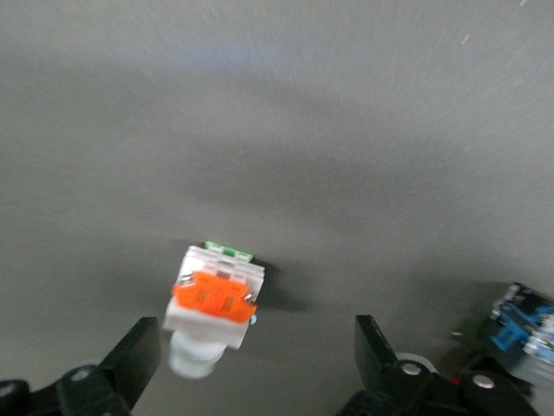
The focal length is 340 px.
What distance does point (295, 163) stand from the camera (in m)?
0.15

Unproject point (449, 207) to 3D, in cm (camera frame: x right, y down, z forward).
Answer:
(8.3, 0.0, 16.0)

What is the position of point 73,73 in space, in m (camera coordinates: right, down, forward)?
(-0.085, -0.056, 0.141)

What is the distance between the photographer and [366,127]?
147 mm

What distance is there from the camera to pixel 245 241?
0.17 metres

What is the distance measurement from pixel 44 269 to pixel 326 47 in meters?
0.18

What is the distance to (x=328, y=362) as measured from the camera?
0.642 ft

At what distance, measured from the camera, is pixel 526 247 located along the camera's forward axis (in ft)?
0.55

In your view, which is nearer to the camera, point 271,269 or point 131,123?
point 131,123

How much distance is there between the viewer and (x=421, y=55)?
137 mm

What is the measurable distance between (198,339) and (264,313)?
4.3 cm

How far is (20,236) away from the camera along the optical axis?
0.17 meters

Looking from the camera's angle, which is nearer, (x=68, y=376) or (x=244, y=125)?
(x=68, y=376)

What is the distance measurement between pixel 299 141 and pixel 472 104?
0.08m

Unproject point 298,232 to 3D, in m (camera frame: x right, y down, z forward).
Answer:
(0.010, 0.012, 0.166)

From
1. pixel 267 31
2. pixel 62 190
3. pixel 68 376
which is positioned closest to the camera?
pixel 68 376

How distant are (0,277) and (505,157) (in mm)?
258

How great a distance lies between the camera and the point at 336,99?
14.3cm

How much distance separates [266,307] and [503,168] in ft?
0.44

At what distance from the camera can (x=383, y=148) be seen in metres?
0.15

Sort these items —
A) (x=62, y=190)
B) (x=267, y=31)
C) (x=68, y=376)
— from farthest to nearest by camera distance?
(x=62, y=190)
(x=267, y=31)
(x=68, y=376)

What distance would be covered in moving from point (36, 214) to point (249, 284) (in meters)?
0.11

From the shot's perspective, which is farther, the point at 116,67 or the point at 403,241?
the point at 403,241
